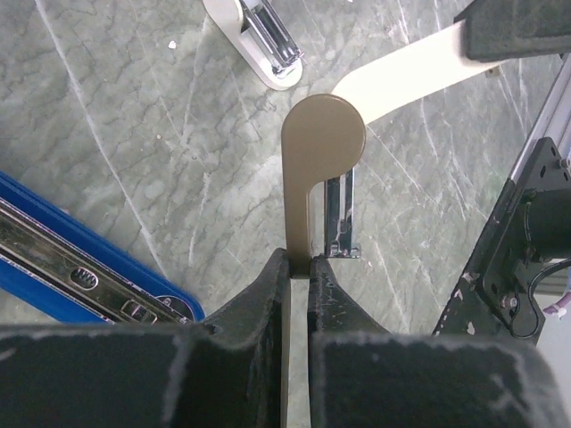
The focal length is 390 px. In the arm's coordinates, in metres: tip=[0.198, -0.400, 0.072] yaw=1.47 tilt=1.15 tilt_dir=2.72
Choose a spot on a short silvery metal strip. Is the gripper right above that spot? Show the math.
Short silvery metal strip: pixel (339, 214)
Where the gripper would land: (237, 265)
Error right in the picture ≈ 0.000 m
Error up in the picture ≈ 0.015 m
Picture right, in the arm's axes = (cos(yaw), sin(yaw)) = (cos(1.47), sin(1.47)) = (0.101, 0.995)
Picture up, in the arm's axes = (-sin(yaw), cos(yaw)) = (-0.995, 0.101)
Move = error right × picture right + error up × picture up = 0.000 × (0.101, 0.995) + 0.015 × (-0.995, 0.101) = (-0.015, 0.002) m
Target = tip + move = (0.198, -0.400) + (-0.015, 0.002) = (0.183, -0.398) m
Distance to move = √((-0.015)² + 0.002²) = 0.015 m
Lined up (within 0.02 m)? 0.015 < 0.02, so yes
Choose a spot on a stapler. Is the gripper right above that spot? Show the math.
Stapler: pixel (32, 245)
Where the gripper would land: (237, 265)
Error right in the picture ≈ -0.087 m
Error up in the picture ≈ 0.003 m
Picture right, in the arm's axes = (cos(yaw), sin(yaw)) = (cos(1.47), sin(1.47)) = (0.101, 0.995)
Picture up, in the arm's axes = (-sin(yaw), cos(yaw)) = (-0.995, 0.101)
Move = error right × picture right + error up × picture up = -0.087 × (0.101, 0.995) + 0.003 × (-0.995, 0.101) = (-0.012, -0.086) m
Target = tip + move = (0.198, -0.400) + (-0.012, -0.086) = (0.186, -0.486) m
Distance to move = √((-0.012)² + (-0.086)²) = 0.087 m
Lined up (within 0.02 m)? 0.087 ≥ 0.02, so no
